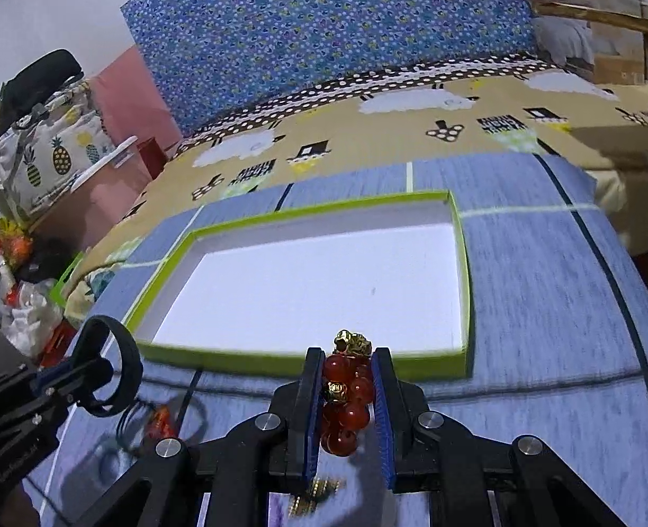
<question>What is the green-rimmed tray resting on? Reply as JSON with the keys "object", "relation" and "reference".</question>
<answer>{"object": "green-rimmed tray", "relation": "on", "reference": "blue cloth with dark stripes"}</answer>
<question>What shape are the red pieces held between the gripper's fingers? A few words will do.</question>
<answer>Round, like small balls</answer>
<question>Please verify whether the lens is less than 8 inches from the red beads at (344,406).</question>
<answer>Yes.</answer>
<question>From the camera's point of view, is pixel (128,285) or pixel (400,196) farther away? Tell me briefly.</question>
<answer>Pixel (128,285), I'd say.</answer>
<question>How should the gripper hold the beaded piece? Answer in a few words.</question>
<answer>Gently but securely, without crushing it</answer>
